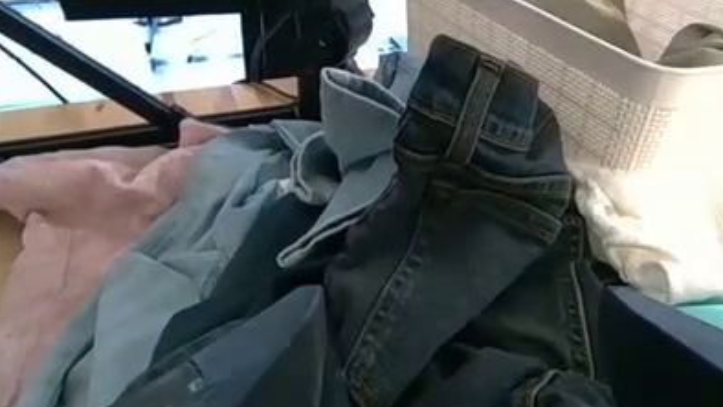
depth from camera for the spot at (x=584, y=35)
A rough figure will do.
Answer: 0.38 metres
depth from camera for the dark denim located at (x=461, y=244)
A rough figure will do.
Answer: 0.32 metres
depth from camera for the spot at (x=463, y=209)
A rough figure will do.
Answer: 0.32 metres
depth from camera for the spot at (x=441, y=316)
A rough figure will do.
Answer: 0.30 metres
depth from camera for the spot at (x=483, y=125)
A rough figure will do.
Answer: 0.30 metres
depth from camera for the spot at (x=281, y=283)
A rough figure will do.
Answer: 0.37 metres
